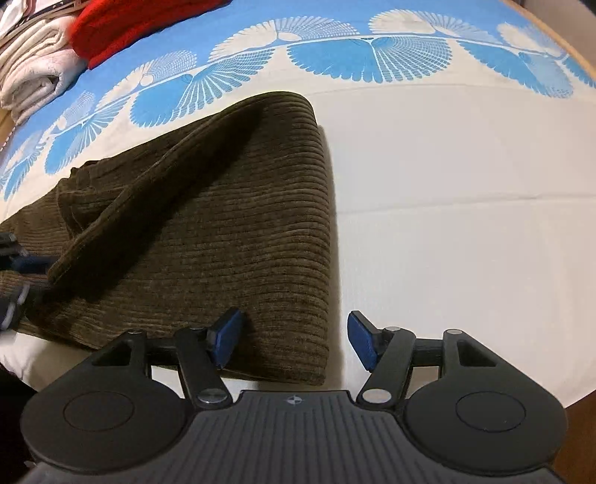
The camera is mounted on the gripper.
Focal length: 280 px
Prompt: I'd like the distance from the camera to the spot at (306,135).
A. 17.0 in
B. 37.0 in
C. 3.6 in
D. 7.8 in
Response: D.

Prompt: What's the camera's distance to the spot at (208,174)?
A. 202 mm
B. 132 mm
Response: A.

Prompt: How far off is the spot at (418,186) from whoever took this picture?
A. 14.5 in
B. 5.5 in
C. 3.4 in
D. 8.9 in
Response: D.

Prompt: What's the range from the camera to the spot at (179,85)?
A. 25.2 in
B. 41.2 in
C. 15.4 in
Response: C.

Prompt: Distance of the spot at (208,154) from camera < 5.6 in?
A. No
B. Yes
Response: A.

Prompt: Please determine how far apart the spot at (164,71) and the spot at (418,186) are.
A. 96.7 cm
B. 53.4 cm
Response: B.

